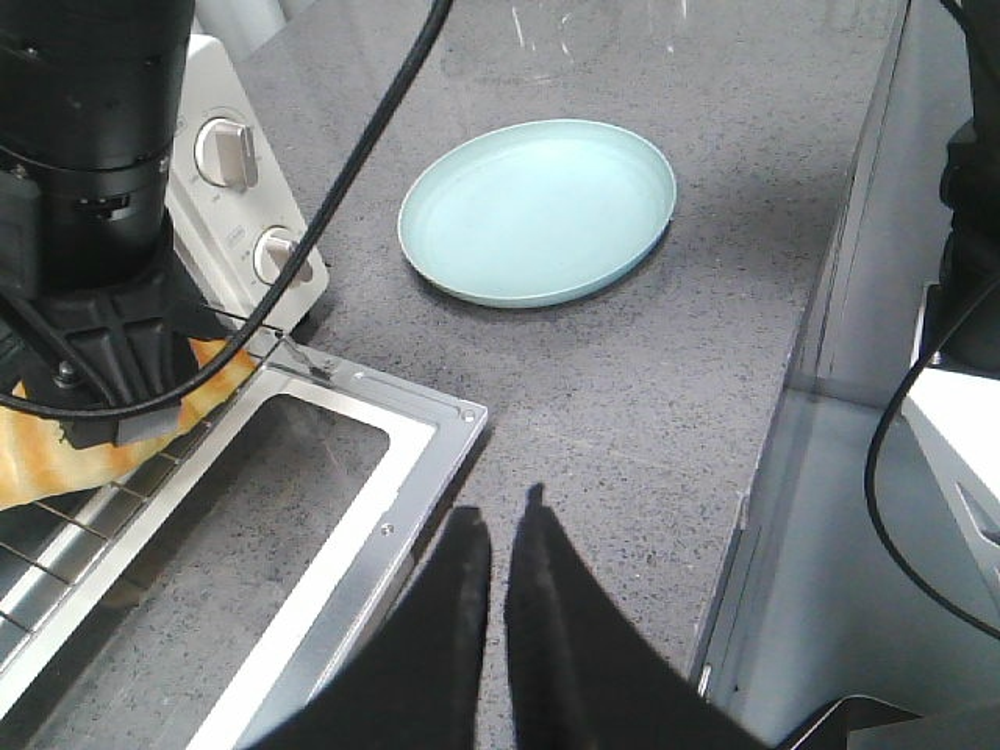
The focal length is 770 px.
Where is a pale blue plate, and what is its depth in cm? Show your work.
Pixel: (536, 214)
Edge pixels: (406, 253), (672, 173)
Size in pixels = sqrt((672 - 406)**2 + (253 - 173)**2) = 278 px
Physical size ~ 19.4 cm
Distance from the camera = focal length * physical size / size in pixels = 770 * 19.4 / 278 = 53.7 cm
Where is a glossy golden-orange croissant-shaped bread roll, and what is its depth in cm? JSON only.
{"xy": [39, 464], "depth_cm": 35.0}
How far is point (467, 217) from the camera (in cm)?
58.0
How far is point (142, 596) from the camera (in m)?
0.415
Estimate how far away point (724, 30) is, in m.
0.706
